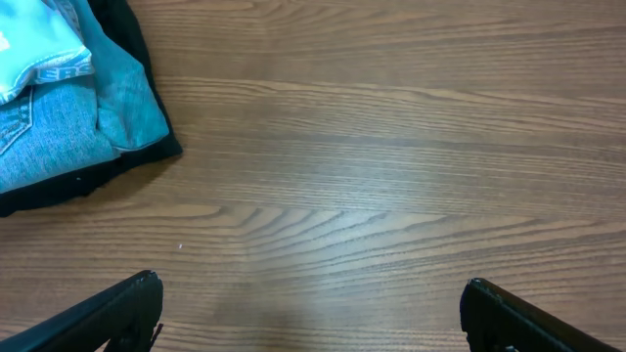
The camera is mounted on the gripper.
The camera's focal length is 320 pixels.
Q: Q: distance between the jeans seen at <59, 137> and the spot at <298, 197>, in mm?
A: 219 mm
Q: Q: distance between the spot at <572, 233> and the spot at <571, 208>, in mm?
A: 29 mm
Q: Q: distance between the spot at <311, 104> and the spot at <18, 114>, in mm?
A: 271 mm
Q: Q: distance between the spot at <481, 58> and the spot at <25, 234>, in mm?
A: 581 mm
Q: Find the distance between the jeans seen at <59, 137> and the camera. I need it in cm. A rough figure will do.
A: 23 cm
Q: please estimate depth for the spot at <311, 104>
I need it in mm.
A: 392 mm
